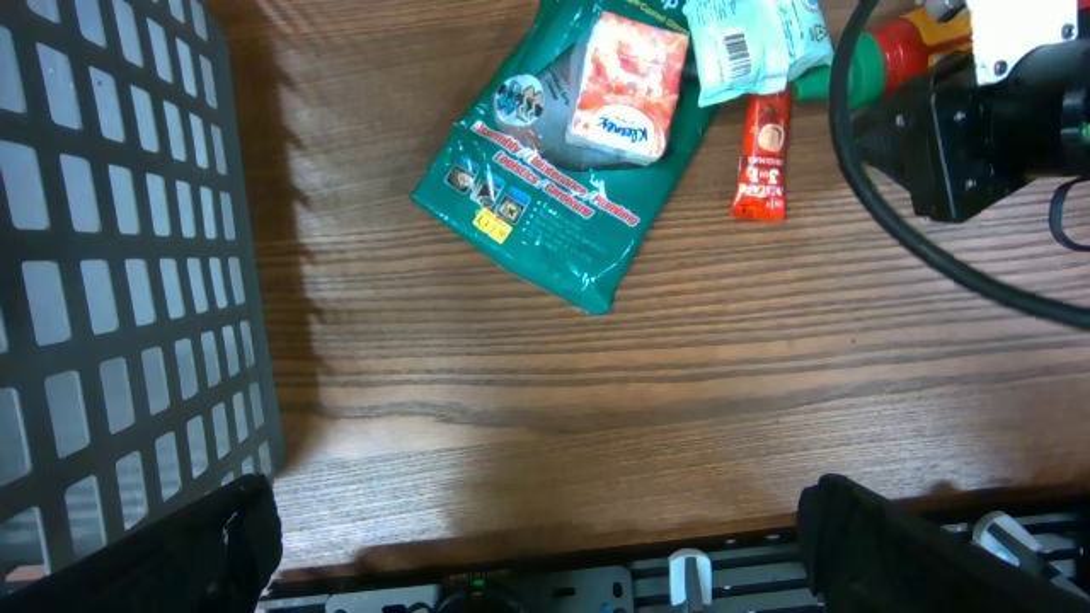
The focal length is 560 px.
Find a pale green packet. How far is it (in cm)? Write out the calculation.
Position in the image: (762, 41)
Edges: (696, 53), (827, 31)
Apparent size = sqrt((827 - 696)**2 + (53 - 31)**2) = 133 px
Physical size ~ 7.4 cm
Depth = focal length * physical size / apparent size = 560 * 7.4 / 133 = 31.2 cm
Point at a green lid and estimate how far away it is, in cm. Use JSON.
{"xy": [869, 65], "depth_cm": 30.5}
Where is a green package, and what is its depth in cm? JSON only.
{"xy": [550, 201], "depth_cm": 33.2}
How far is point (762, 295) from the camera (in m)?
0.362
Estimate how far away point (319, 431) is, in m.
0.370
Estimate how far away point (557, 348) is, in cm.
36.5
